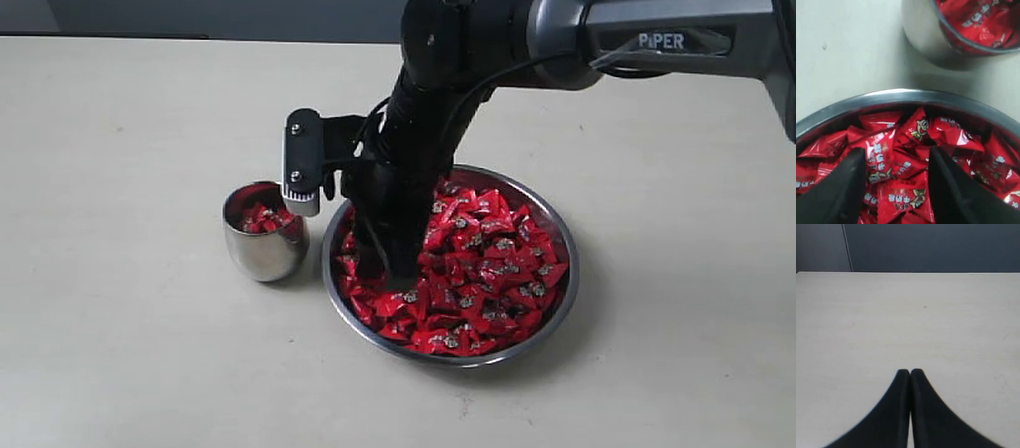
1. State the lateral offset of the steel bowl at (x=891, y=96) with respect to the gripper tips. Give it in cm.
Left 0.4 cm
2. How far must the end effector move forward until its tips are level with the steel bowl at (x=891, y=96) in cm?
2.6 cm
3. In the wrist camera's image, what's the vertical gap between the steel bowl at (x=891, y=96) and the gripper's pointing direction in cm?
Up 2.8 cm
